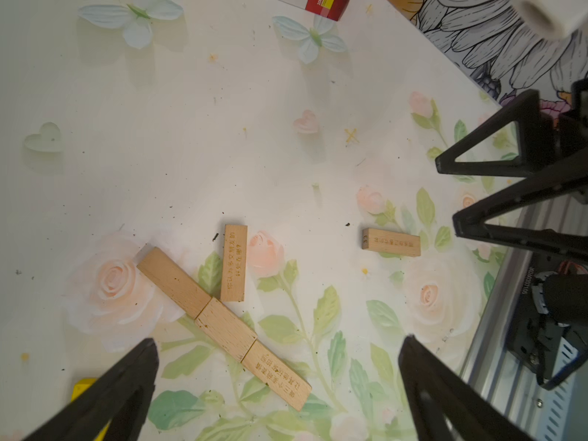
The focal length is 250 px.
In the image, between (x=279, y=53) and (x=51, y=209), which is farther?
(x=279, y=53)

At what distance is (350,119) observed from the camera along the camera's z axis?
35.9 cm

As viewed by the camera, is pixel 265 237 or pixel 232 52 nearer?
pixel 265 237

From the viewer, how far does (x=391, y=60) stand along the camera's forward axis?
0.406m

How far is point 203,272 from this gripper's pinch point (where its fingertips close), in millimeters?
192

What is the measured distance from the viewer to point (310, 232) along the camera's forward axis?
30.7 cm

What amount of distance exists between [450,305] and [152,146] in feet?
1.372

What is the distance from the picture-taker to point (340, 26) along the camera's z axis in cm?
39.2

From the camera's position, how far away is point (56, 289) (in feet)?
0.734

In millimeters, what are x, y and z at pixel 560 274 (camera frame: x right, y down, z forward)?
(366, 69, 362)

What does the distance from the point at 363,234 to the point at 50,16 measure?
452 millimetres

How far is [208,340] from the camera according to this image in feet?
0.828

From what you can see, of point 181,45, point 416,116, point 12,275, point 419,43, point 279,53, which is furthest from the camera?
point 419,43

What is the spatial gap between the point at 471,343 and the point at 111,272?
1.436 feet

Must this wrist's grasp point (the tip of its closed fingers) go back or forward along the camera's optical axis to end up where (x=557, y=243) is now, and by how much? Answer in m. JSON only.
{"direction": "forward", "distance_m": 0.040}

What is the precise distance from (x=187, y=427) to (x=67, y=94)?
0.351m

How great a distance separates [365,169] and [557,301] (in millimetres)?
300

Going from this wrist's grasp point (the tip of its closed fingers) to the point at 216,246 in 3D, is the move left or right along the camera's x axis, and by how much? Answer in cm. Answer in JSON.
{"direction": "left", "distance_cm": 8.2}

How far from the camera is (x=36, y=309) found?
217mm

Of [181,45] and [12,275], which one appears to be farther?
[181,45]

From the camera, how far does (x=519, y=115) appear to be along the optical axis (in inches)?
7.81

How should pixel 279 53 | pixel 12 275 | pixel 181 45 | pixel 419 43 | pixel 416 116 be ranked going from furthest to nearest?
1. pixel 419 43
2. pixel 416 116
3. pixel 279 53
4. pixel 181 45
5. pixel 12 275

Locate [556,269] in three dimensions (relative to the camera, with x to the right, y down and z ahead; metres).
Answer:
(0.372, 0.065, 0.374)

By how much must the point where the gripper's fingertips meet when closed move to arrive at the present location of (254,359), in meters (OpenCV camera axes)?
(-0.035, 0.082, 0.151)

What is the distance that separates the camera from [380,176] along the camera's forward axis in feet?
1.158

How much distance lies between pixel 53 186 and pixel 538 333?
609 millimetres

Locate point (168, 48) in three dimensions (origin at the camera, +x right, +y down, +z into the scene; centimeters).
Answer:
(-16.1, -20.7, 30.3)
